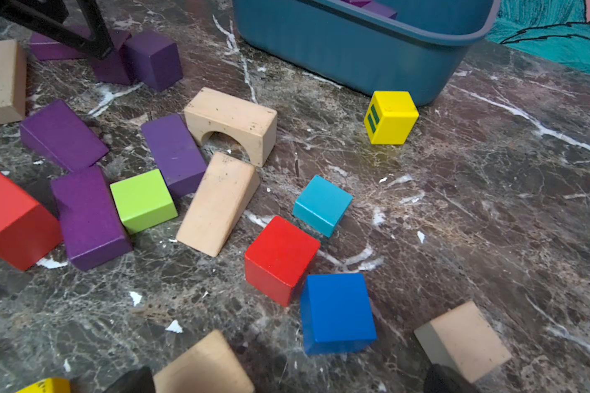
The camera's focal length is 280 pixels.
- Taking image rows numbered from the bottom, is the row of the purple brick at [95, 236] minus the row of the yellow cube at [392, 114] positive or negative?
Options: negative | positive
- negative
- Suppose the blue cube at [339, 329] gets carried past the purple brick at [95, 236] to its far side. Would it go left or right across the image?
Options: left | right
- left
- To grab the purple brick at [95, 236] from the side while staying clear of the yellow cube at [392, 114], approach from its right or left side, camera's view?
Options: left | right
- left
